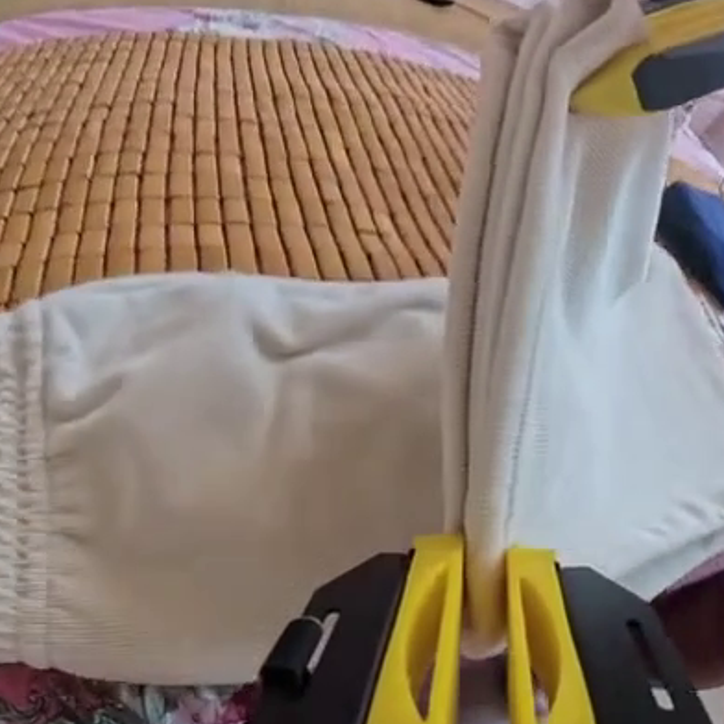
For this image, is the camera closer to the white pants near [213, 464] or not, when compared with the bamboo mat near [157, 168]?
Yep
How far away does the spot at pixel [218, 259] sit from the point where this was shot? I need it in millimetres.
~490 millimetres
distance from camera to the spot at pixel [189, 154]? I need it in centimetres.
~59.6 centimetres
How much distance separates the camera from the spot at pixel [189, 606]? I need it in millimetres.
~258 millimetres
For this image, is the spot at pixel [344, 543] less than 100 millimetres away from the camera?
Nope
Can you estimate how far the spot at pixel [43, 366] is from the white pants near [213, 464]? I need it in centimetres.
~12.1 centimetres
